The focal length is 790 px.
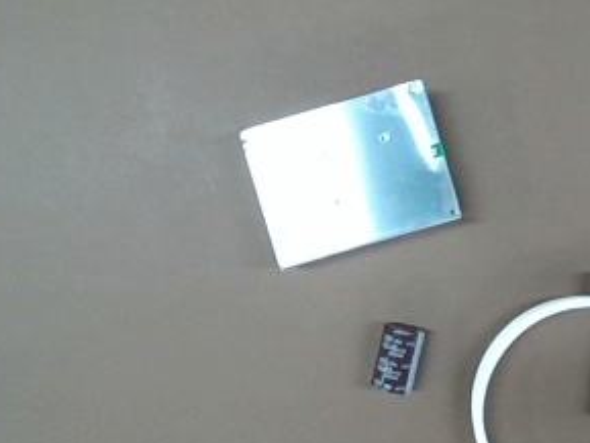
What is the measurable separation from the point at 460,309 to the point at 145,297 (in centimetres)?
23.1

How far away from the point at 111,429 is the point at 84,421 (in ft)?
0.07

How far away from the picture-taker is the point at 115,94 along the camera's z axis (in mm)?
610

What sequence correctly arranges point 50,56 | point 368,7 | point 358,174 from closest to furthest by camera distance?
1. point 358,174
2. point 368,7
3. point 50,56

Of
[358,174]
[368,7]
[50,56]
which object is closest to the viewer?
[358,174]

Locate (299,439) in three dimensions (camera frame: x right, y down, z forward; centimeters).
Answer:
(0.4, 16.2, 59.1)

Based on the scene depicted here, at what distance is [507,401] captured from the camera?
564mm

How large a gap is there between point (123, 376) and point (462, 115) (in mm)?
315

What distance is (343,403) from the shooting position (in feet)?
1.92

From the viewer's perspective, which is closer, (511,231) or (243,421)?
(511,231)

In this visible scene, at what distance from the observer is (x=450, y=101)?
568mm

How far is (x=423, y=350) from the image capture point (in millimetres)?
574

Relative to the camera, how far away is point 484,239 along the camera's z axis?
56.5 centimetres

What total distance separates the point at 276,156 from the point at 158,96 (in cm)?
11.2

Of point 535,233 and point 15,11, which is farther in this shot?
point 15,11

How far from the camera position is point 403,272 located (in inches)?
22.67

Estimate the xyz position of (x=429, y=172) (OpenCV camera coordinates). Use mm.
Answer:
(92, -33, 534)

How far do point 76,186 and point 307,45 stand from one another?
0.650 ft

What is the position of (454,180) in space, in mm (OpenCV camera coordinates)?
(116, -30, 568)

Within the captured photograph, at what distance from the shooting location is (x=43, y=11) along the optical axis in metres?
0.62

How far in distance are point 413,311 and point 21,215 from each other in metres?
0.30

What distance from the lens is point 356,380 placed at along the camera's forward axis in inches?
22.96

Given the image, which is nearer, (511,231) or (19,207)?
(511,231)
